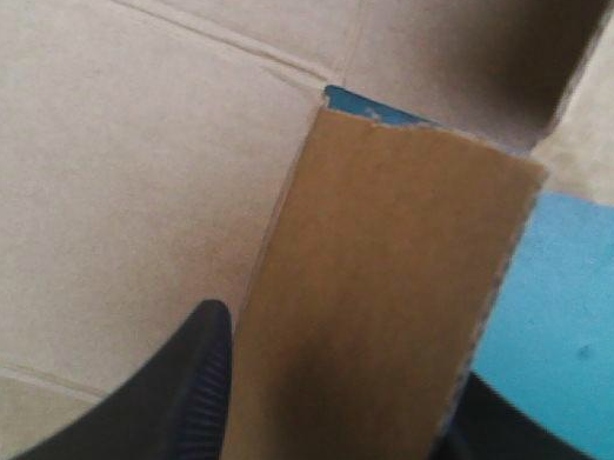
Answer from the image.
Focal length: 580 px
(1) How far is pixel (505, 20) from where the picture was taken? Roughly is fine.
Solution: around 15 cm
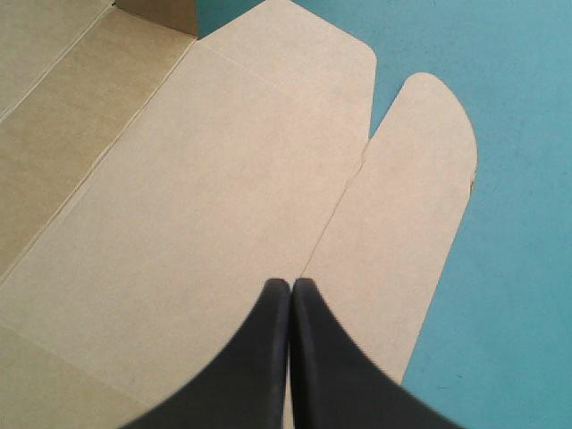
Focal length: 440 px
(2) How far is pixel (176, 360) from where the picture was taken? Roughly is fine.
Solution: around 31 cm
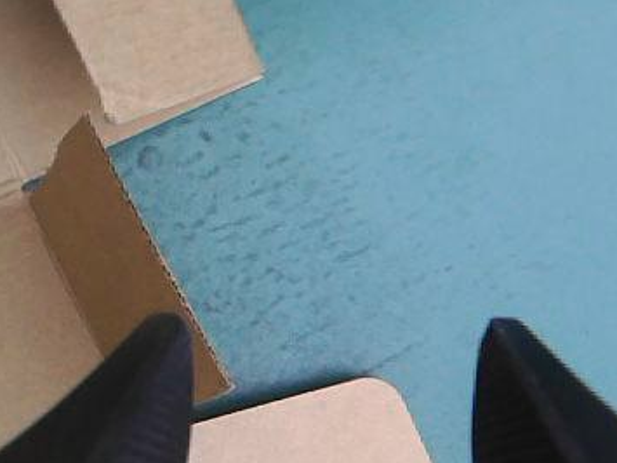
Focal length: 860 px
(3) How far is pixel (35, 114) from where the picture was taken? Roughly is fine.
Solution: around 32 cm
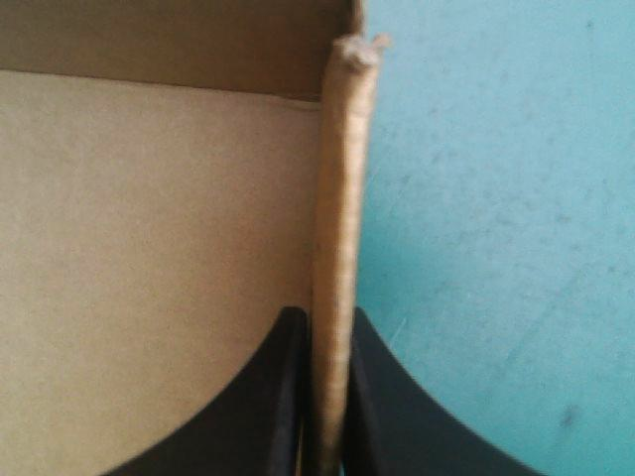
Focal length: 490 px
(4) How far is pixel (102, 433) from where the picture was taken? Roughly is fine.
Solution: around 18 cm
